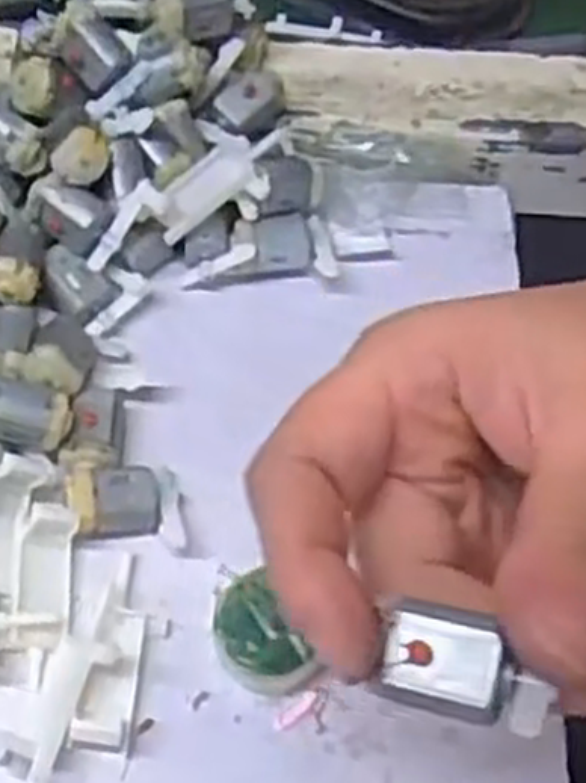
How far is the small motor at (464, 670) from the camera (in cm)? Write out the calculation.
Edge pixels: (381, 651), (556, 695)
Real span ~ 3.3 cm
Apparent span = sqrt((556 - 381)**2 + (695 - 651)**2) = 180 px
Focal length ~ 1160 px
Depth = focal length * real span / apparent span = 1160 * 3.3 / 180 = 21.3 cm
